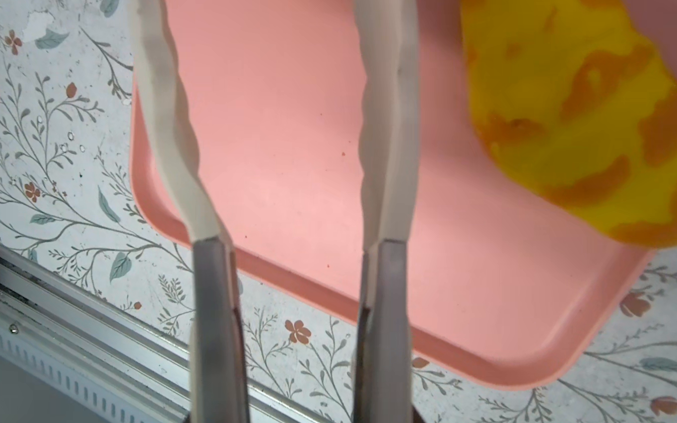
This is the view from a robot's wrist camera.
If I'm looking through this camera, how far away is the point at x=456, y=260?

0.187 m

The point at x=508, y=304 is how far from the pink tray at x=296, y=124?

0.144 m

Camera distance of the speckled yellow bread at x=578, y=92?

0.121 m

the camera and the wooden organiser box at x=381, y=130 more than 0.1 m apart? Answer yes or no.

I don't see a wooden organiser box.

